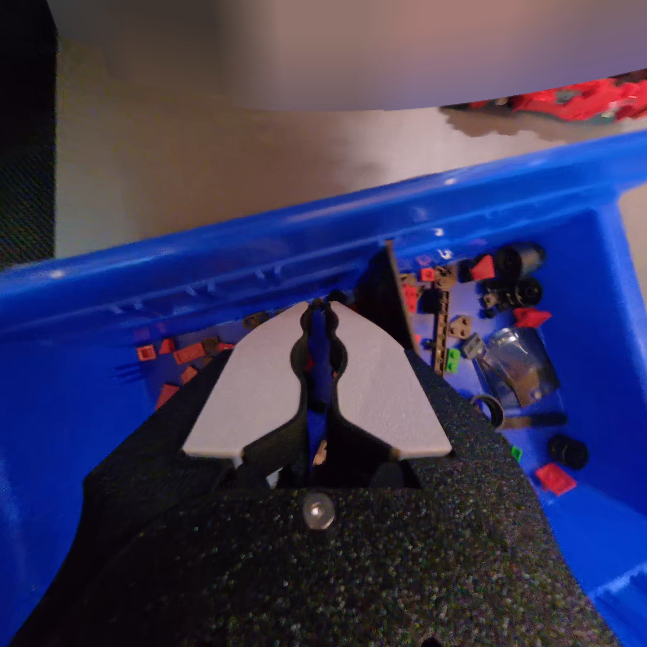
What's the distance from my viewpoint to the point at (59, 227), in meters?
Relative to the camera, the point at (59, 227) sits at a depth of 0.150 meters.
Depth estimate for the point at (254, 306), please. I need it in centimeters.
Along the camera's viewing axis, the point at (254, 306) is 14.0 centimeters out.
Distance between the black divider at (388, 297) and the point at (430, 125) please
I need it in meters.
The real-world distance between the black divider at (388, 297) and the point at (430, 125) is approximately 0.153 meters.
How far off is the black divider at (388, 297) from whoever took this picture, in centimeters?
In this image, the depth of the black divider at (388, 297) is roughly 11.0 centimeters.
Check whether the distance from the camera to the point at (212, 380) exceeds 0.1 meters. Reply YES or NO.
NO
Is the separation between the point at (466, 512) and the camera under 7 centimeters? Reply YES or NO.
YES
